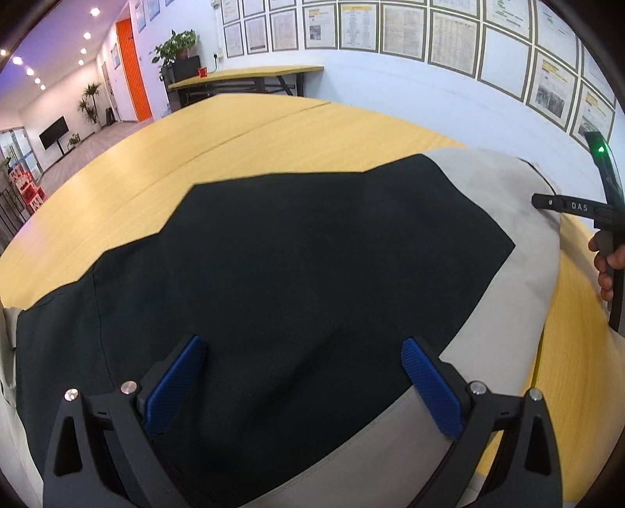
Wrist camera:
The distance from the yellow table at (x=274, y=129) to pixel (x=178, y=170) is 6 in.
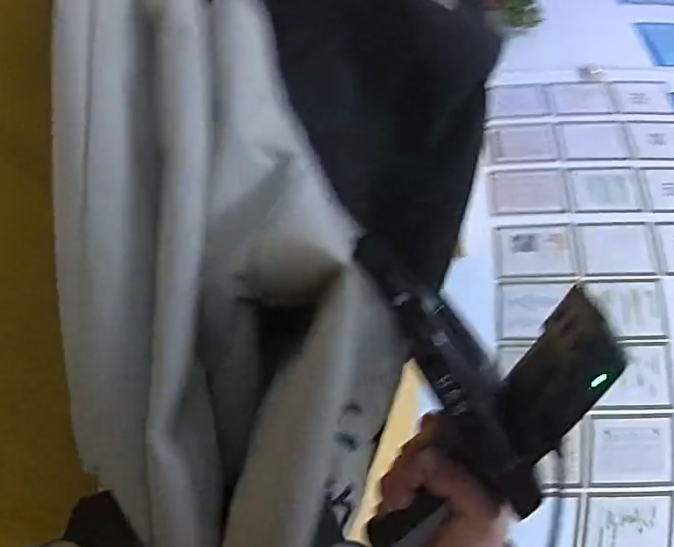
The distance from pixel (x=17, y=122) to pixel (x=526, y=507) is 11 in.
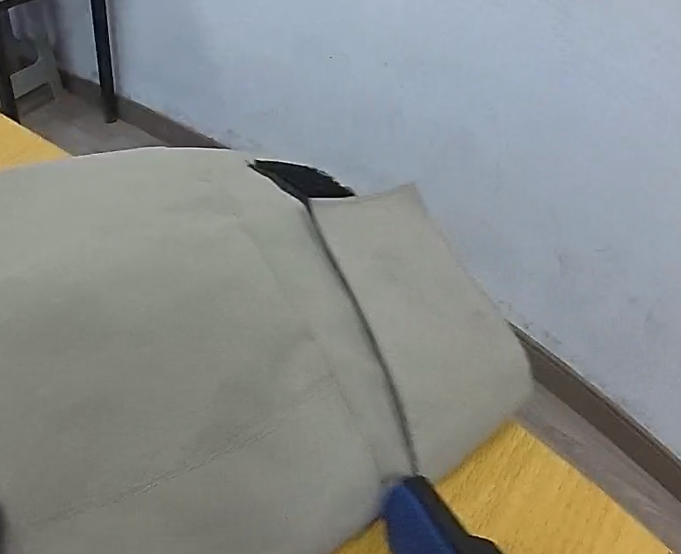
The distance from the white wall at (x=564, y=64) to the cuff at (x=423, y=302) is 31 in.
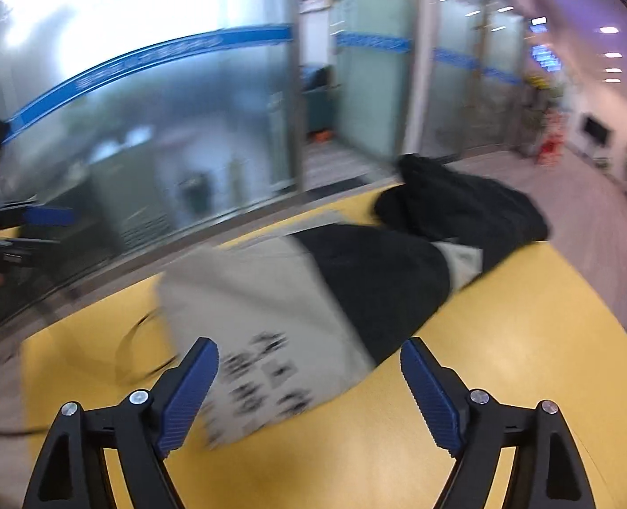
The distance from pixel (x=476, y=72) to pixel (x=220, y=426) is 133 in.
